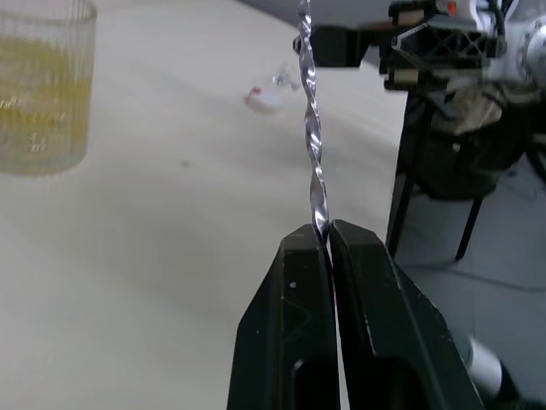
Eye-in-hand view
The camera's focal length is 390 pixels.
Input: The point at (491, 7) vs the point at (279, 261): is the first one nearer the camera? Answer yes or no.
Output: No
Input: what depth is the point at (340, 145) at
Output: 40.7 cm
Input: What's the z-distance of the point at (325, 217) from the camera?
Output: 9.8 cm
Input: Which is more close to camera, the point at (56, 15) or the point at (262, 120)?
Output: The point at (56, 15)
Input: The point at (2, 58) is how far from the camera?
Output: 19.3 cm
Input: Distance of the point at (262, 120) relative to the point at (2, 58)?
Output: 23.3 cm
